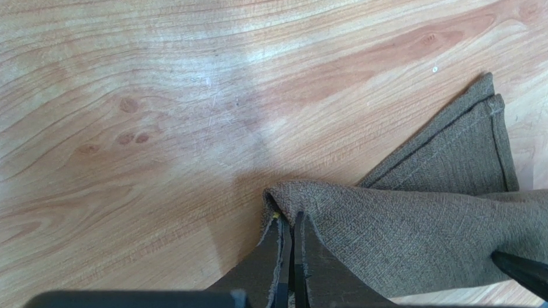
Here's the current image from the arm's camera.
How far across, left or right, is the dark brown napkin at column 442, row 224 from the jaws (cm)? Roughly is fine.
7 centimetres to the right.

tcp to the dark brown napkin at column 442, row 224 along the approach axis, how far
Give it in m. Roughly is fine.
Roughly 0.02 metres.

